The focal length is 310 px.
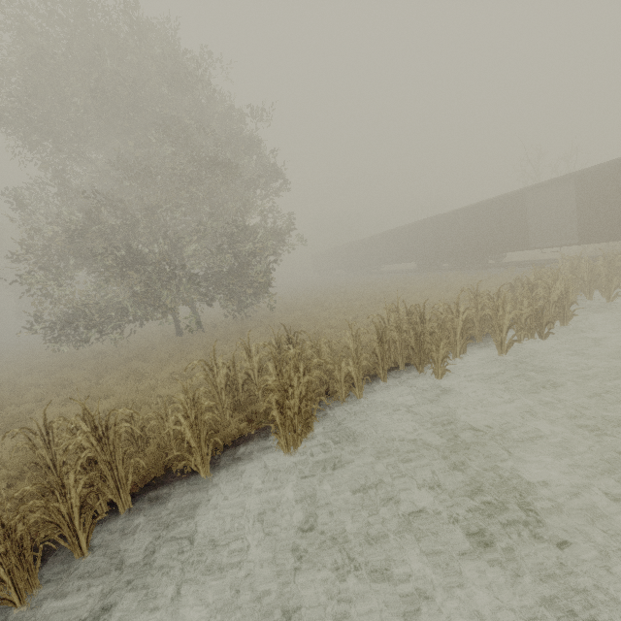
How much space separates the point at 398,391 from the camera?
7.96 meters

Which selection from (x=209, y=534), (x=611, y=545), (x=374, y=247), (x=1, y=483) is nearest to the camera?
(x=611, y=545)

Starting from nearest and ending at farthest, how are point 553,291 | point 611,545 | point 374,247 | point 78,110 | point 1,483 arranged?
1. point 611,545
2. point 1,483
3. point 553,291
4. point 78,110
5. point 374,247

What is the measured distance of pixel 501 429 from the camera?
5992mm

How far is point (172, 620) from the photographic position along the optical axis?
358 cm

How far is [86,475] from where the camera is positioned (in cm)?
449

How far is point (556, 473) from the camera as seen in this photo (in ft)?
15.8

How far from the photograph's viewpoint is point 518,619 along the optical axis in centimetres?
314

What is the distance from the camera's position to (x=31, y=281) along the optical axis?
44.1 feet

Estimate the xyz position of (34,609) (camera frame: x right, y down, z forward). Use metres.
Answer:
(-3.47, 3.77, 3.91)

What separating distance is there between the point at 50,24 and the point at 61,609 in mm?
22008

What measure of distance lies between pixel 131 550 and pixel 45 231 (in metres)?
19.0

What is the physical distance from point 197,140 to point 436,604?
17270mm

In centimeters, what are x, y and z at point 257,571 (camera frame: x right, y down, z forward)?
(-68, 336, 400)

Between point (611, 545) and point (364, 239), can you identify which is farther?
point (364, 239)

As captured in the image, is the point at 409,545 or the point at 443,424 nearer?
the point at 409,545

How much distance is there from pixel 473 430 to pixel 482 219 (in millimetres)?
20212

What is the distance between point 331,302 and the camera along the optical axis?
23.8m

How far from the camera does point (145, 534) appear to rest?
4773mm

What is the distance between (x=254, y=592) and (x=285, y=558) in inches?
20.5

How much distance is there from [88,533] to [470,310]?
9449 millimetres

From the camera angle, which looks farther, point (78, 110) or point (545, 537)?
point (78, 110)

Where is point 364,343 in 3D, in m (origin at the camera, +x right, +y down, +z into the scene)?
(1.87, 1.13, 10.78)
